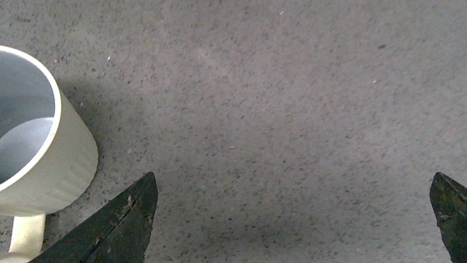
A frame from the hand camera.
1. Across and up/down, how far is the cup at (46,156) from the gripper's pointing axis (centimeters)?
11 cm left, then 3 cm down
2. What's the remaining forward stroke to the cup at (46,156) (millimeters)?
51 mm
